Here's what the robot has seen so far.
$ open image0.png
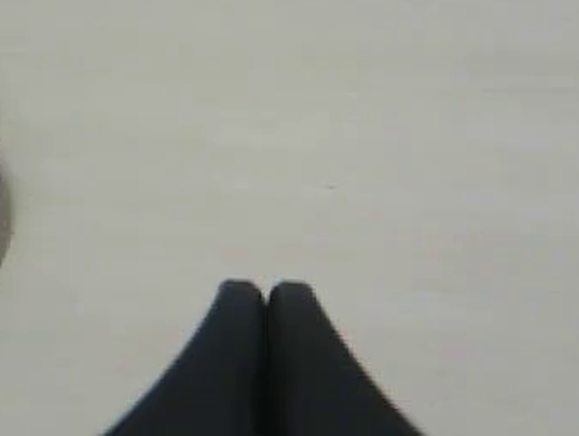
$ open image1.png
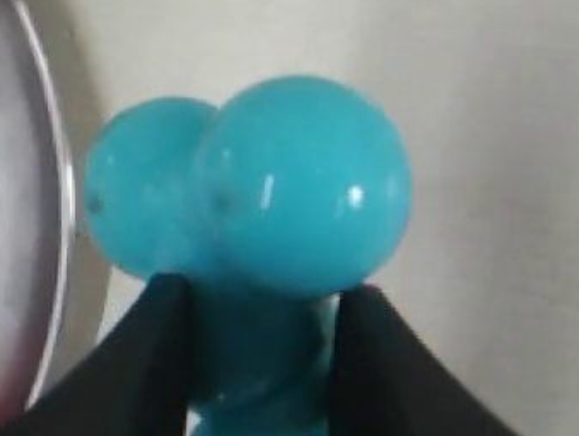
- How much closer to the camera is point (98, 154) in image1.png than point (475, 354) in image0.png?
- 22.3 cm.
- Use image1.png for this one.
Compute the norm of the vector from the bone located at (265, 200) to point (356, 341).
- Around 2.0 cm.
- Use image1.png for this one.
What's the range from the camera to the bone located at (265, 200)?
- Around 10.2 cm.
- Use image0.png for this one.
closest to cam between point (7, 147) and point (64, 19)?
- Point (7, 147).
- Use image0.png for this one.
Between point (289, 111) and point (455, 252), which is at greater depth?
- Point (289, 111).
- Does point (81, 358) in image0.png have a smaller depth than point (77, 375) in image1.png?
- No.
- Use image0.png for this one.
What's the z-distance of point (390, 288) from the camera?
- Around 37.9 cm.
